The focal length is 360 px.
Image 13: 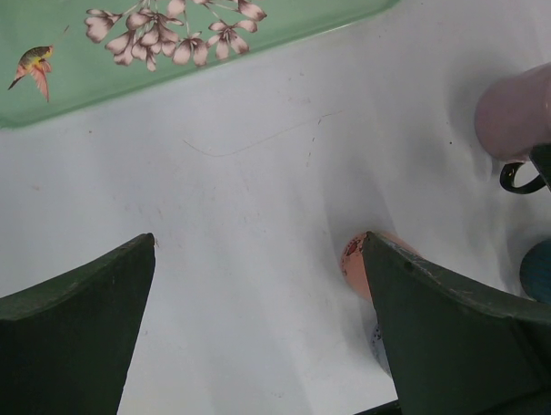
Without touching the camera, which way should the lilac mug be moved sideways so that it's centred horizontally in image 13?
Left.
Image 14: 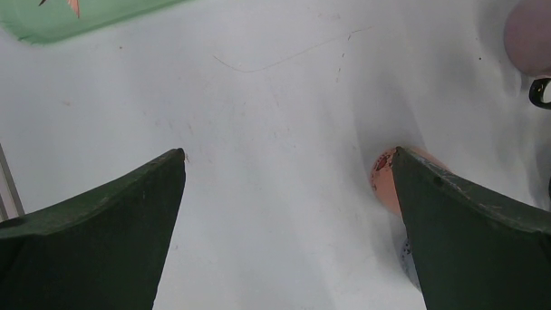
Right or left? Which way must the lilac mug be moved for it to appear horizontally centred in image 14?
Left.
